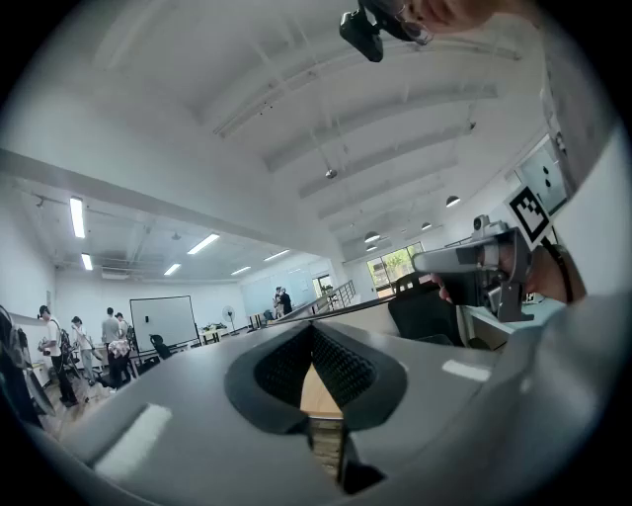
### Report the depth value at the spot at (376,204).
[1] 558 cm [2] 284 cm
1

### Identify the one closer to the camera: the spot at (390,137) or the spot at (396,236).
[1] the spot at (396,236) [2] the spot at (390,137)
2

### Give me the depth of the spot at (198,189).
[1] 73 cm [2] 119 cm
2

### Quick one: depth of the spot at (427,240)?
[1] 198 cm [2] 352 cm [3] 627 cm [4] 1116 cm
3

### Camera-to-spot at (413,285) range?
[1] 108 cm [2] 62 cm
1

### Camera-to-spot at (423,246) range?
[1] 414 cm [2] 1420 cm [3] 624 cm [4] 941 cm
3

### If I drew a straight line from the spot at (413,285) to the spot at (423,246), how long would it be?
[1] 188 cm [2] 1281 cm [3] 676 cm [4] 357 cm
3

